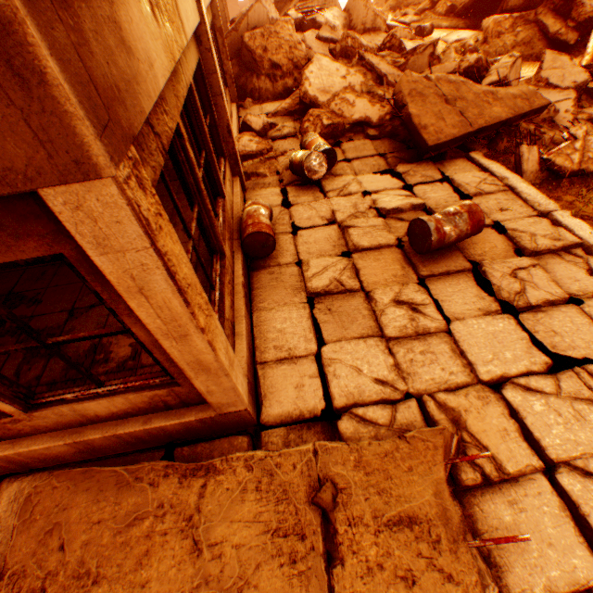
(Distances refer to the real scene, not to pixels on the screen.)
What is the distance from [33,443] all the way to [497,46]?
62.6 feet

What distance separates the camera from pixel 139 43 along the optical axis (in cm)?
166

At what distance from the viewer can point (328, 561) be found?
82.3 inches

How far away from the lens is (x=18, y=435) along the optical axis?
2.94 m

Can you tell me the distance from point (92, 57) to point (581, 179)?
8250 mm

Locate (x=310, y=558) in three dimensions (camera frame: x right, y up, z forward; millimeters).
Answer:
(101, -1841, 2086)

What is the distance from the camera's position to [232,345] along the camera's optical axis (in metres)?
3.28

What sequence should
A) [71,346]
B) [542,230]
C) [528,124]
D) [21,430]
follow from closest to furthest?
[21,430] → [71,346] → [542,230] → [528,124]

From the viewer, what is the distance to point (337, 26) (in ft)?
36.8

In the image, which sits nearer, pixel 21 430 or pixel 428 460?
pixel 428 460

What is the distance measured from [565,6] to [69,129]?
18975 millimetres

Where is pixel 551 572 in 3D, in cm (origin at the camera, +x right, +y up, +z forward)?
(200, -216, 232)

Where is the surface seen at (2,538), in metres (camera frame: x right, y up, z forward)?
(-2.68, -2.21, 2.71)

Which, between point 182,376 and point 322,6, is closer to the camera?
point 182,376

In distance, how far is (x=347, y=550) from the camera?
210 cm

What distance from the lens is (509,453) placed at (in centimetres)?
280

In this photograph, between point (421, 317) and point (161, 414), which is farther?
point (421, 317)

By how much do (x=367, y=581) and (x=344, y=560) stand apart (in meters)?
0.18

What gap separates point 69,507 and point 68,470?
0.31m

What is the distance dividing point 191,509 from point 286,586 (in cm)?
90

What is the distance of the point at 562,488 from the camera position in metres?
2.60

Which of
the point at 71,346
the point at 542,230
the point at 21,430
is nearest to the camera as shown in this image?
the point at 21,430

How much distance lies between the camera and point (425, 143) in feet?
19.9
